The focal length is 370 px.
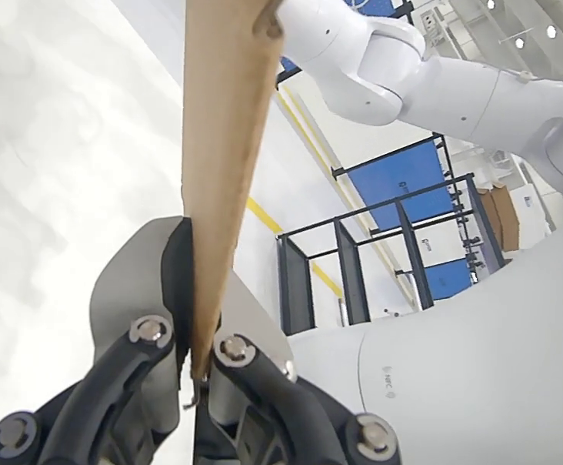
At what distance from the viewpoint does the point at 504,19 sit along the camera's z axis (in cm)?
512.5

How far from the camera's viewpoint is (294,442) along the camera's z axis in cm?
6.9

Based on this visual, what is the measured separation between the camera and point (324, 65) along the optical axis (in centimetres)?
43.3

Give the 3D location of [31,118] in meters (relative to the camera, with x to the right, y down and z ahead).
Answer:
(-0.240, -0.113, 0.319)

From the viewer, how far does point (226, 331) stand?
9.6 centimetres

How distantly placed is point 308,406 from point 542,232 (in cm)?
216.1

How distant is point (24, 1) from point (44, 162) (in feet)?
0.635

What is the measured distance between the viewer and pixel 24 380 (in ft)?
0.789

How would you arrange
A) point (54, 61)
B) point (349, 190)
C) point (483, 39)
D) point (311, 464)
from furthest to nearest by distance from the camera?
point (483, 39) > point (349, 190) > point (54, 61) > point (311, 464)

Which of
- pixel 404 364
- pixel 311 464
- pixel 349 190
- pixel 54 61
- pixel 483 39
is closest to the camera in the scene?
pixel 311 464

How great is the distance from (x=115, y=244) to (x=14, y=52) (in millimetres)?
220

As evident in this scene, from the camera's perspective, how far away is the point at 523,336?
399mm

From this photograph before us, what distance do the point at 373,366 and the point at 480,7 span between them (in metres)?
6.095

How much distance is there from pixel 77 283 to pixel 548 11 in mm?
6107

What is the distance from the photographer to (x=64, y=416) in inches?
2.45

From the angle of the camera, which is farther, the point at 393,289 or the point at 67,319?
the point at 393,289

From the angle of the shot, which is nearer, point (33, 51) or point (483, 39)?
point (33, 51)

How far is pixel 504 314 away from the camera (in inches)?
16.79

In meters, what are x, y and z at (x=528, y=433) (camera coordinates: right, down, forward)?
(0.230, 0.187, 0.376)

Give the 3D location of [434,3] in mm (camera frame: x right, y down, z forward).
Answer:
(1858, -2810, 5004)

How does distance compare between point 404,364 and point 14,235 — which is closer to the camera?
point 14,235

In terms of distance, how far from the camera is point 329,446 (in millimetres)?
70

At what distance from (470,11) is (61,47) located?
20.119ft
